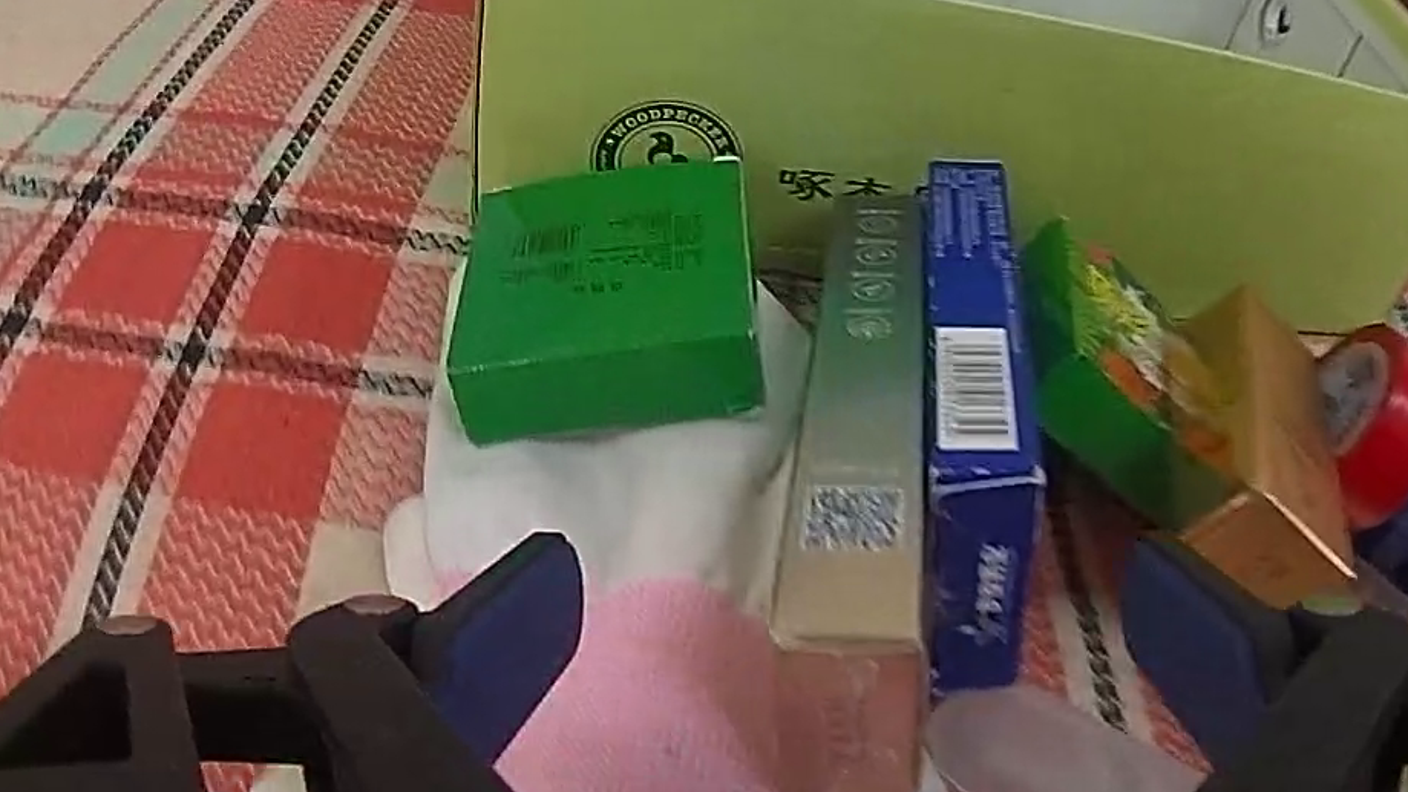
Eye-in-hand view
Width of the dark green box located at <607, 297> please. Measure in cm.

6.0

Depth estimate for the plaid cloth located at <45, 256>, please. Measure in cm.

23.7

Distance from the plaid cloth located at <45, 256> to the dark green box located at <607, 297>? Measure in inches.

6.3

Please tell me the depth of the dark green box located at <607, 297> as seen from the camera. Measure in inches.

8.6

